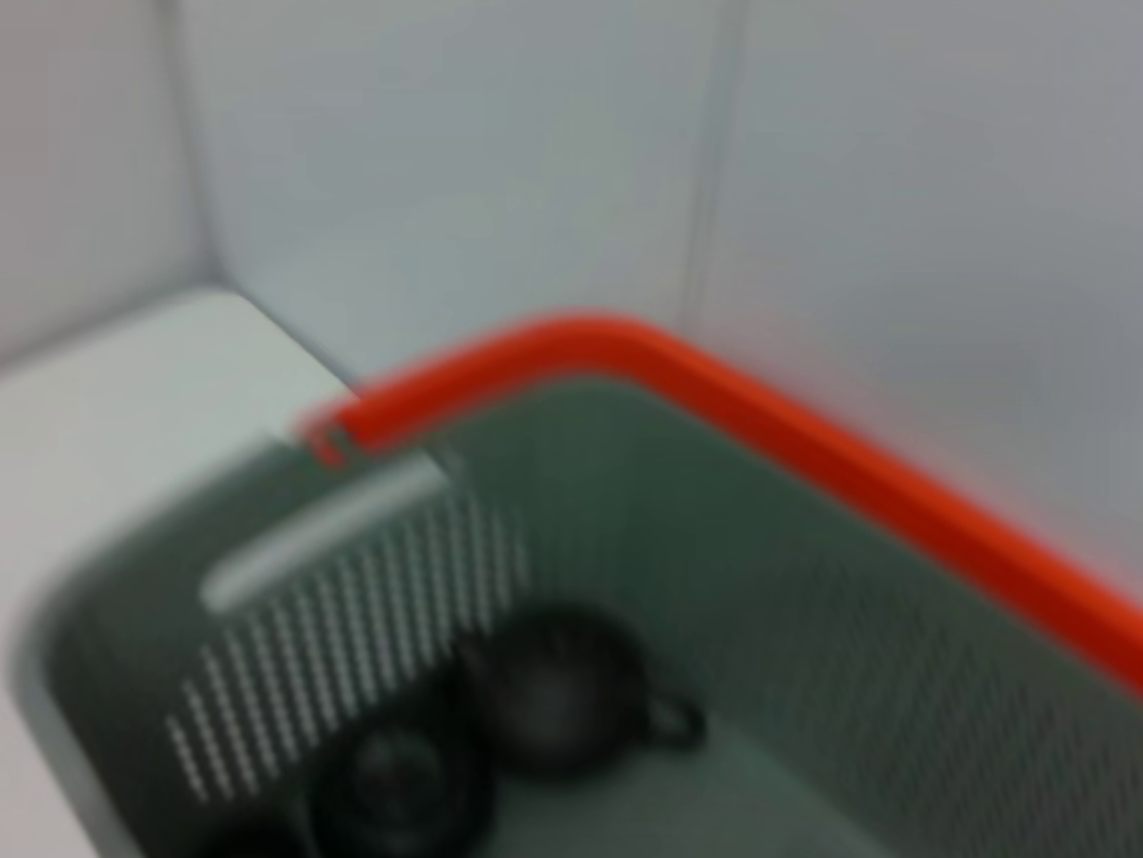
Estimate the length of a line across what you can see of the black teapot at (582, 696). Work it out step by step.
Real size: about 7.2 cm
Opposite edges: (561, 605), (599, 767)
Size in the image = sqrt((599 - 561)^2 + (767 - 605)^2) = 166 px
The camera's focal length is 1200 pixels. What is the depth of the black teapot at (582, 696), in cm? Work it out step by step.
Distance from the camera = focal length * real size / size in the image = 1200 * 7.2 / 166 = 52.0 cm
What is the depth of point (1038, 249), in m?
0.338
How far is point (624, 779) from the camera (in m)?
0.523
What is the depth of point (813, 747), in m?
0.501
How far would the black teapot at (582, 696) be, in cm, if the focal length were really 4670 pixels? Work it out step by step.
Distance from the camera = focal length * real size / size in the image = 4670 * 7.2 / 166 = 202.6 cm
